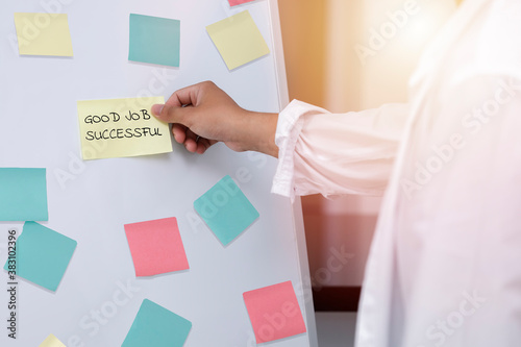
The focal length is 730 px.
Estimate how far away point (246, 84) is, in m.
1.136
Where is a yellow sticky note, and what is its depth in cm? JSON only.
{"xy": [122, 128], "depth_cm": 104.0}
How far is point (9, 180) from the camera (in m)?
0.980
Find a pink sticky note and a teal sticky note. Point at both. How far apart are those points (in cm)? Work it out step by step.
Pink sticky note: pixel (156, 247), depth ≈ 104.9 cm
Teal sticky note: pixel (42, 255), depth ≈ 98.9 cm
Gap in the image plane ≈ 14.7 cm
Depth gap = 104.9 − 98.9 = 6.0 cm
Total distance = √(gap in the image plane² + depth gap²) = √(14.7² + 6.0²) = 15.9 cm
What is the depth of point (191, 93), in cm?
107.6
